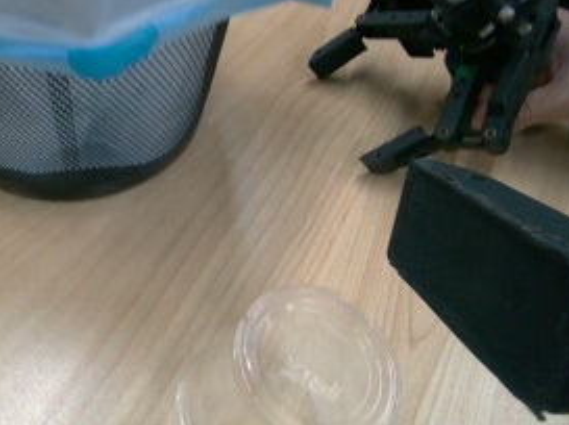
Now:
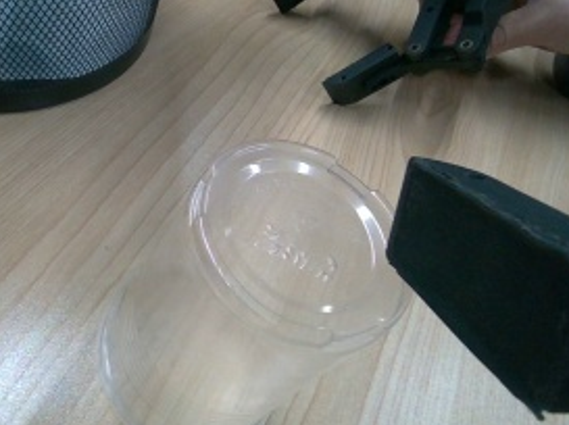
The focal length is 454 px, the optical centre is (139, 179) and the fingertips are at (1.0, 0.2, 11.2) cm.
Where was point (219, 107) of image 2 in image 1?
[266, 183]
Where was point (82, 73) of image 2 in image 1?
[147, 161]
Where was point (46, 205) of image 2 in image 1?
[125, 285]
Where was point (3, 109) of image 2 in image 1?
[82, 196]
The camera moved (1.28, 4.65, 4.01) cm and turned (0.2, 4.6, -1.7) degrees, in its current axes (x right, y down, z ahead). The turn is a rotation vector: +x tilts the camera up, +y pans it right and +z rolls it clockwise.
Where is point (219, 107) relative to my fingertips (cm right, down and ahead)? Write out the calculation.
Same point in image 1: (266, 183)
Lens distortion: small
Corrected for the turn = (266, 183) rotated by (-0.2, -4.6, 1.7) degrees = (227, 188)
Parallax in y = 188 - 107 = 81 px
Pixels from centre = 188 - 179 = 9 px
Depth = (focal length · move down - pixels from centre · move ahead) / parallax = (454 · 4.65 - 9 · 4.01) / 81 = (2111.1 - 36.09) / 81 = 2075.01 / 81 = 25.6 cm
Right of the camera = (x - centre x) · depth / focal length = (219 - 139) · 25.6 / 454 = 4.5 cm
Down from the camera = (y - centre y) · depth / focal length = (107 - 179) · 25.6 / 454 = -4.1 cm
Offset = (right, down, depth) - fingertips = (4.5, -4.1, 25.6) - (1.0, 0.2, 11.2) = (3.5, -4.3, 14.4) cm
Is that point where the fingertips would close? no
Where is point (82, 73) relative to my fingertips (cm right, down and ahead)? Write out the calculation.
Same point in image 1: (147, 161)
Lens distortion: small
Corrected for the turn = (147, 161) rotated by (-0.2, -4.6, 1.7) degrees = (111, 162)
Parallax in y = 162 - 73 = 89 px
Pixels from centre = 162 - 179 = -17 px
Depth = (focal length · move down - pixels from centre · move ahead) / parallax = (454 · 4.65 - (-17) · 4.01) / 89 = (2111.1 - (-68.17)) / 89 = 2179.27 / 89 = 24.5 cm
Right of the camera = (x - centre x) · depth / focal length = (82 - 139) · 24.5 / 454 = -3.1 cm
Down from the camera = (y - centre y) · depth / focal length = (73 - 179) · 24.5 / 454 = -5.7 cm
Offset = (right, down, depth) - fingertips = (-3.1, -5.7, 24.5) - (1.0, 0.2, 11.2) = (-4.1, -5.9, 13.3) cm
Is that point where the fingertips would close? no
